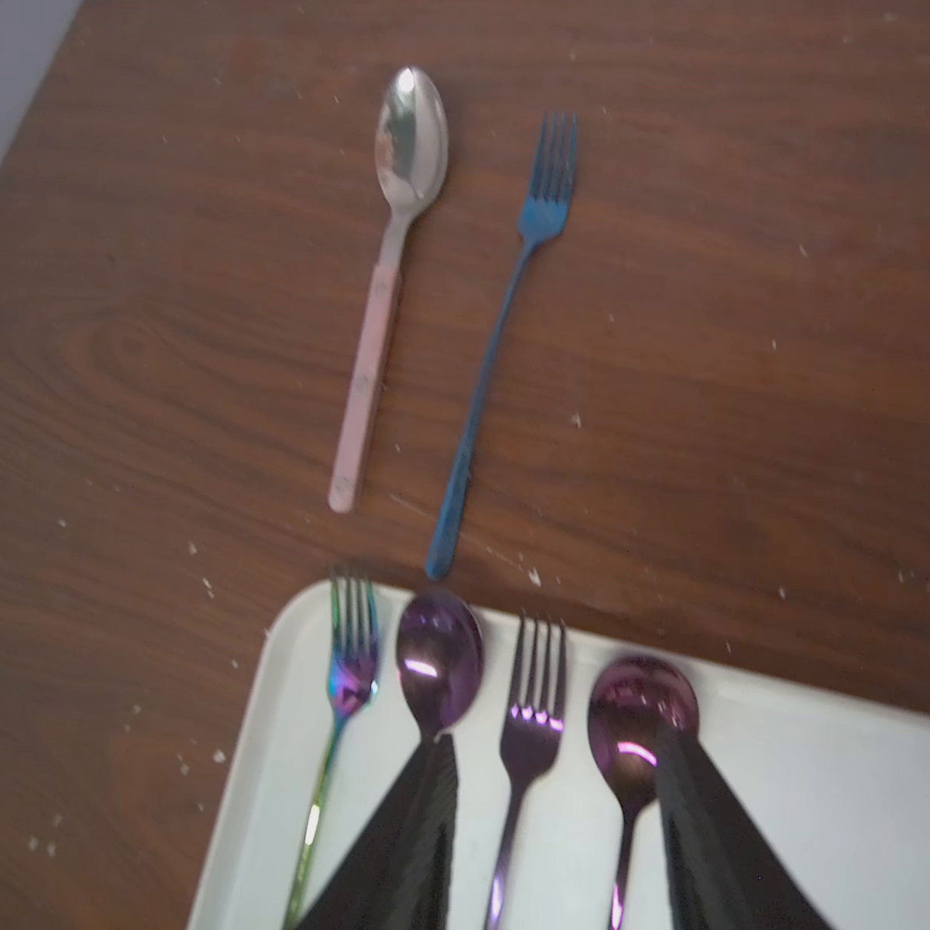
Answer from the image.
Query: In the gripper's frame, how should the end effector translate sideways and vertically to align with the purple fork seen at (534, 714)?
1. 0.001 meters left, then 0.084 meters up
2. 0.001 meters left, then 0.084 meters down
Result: 2.
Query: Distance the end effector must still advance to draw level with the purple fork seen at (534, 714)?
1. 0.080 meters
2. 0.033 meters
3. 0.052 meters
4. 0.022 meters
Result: 1.
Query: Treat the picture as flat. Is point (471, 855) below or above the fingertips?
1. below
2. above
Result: 1.
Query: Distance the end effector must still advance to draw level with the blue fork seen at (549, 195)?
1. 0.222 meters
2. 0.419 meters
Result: 1.
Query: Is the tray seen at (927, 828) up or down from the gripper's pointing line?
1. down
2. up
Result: 1.
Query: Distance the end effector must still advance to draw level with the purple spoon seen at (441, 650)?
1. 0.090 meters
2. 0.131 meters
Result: 1.
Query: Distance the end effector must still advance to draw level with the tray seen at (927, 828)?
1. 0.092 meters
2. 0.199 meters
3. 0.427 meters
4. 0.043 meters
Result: 4.
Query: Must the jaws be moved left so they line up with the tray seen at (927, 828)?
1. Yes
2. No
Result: 2.
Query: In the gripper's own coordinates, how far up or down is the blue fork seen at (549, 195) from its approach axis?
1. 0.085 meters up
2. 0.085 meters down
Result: 1.
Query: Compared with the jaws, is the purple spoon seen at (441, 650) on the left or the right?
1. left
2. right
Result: 1.
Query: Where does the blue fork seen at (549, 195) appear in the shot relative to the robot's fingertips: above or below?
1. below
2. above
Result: 2.
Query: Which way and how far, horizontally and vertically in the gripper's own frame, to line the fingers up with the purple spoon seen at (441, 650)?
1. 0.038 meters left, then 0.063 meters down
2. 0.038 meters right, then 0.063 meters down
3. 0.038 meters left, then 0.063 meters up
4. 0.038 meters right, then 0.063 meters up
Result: 1.
